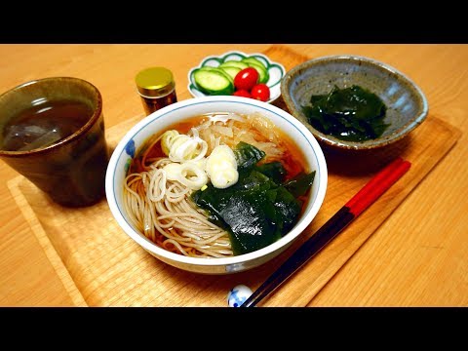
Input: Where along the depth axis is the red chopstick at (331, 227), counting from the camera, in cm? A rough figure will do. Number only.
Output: 32
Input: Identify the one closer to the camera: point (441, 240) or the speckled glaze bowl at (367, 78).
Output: point (441, 240)
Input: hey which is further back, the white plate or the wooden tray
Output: white plate
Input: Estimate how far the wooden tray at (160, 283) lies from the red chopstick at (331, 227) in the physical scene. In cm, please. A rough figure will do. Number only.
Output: 13
